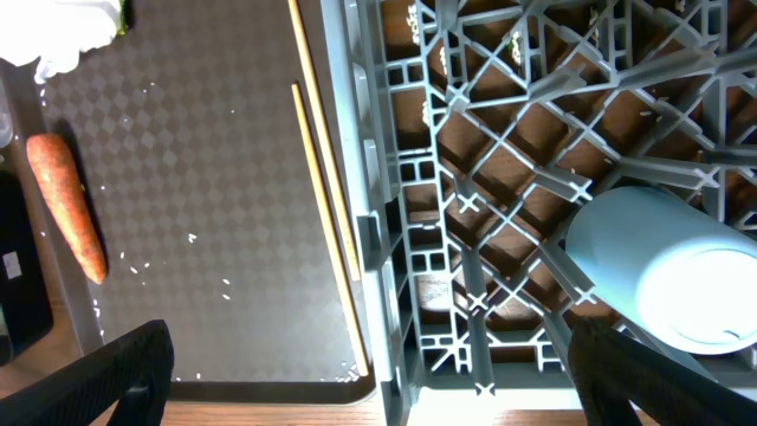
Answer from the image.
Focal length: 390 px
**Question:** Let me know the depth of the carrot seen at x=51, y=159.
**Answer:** roughly 31.5 centimeters

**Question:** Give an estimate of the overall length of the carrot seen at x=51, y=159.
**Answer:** roughly 13.2 centimeters

